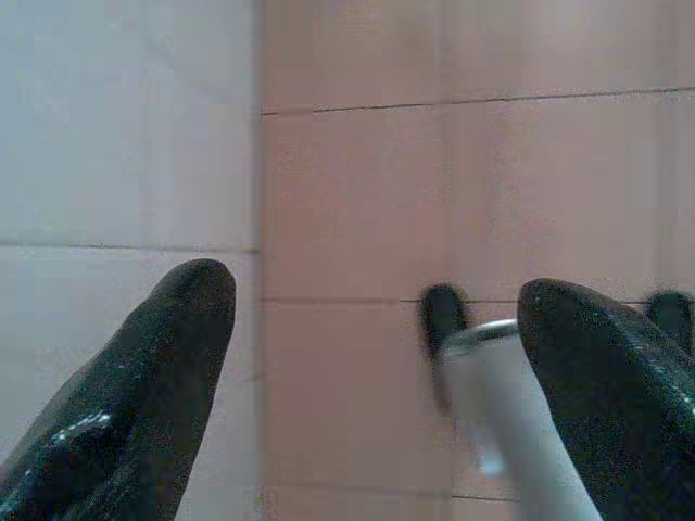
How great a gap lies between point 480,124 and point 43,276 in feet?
1.842

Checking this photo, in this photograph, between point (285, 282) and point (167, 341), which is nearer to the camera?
point (167, 341)

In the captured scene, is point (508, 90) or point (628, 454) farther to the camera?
point (508, 90)

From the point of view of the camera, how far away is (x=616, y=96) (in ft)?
2.007

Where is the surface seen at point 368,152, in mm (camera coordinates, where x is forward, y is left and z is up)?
(661, -28, 161)

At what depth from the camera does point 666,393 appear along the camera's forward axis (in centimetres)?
6.0

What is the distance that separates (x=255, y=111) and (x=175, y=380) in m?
0.649

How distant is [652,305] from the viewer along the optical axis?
60.7cm

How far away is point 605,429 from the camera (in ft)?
0.236

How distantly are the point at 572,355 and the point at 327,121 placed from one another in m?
0.635

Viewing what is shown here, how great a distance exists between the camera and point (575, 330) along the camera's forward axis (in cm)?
8.1

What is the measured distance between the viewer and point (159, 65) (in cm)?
40.6

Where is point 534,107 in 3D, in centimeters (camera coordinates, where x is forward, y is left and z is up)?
(62.7, -26.2, 21.7)

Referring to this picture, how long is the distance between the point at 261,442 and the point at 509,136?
0.590m

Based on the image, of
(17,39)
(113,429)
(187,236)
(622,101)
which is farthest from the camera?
(622,101)

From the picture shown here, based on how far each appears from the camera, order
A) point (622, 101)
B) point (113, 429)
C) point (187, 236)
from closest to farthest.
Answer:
point (113, 429)
point (187, 236)
point (622, 101)

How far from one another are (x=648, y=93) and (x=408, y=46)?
338 millimetres

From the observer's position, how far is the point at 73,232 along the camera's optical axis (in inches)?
12.12

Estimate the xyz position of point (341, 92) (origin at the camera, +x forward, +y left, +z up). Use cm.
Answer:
(66.5, 1.2, 25.2)

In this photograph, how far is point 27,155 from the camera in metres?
0.275

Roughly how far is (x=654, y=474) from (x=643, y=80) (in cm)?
71.0

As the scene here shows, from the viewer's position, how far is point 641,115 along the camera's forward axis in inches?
23.91
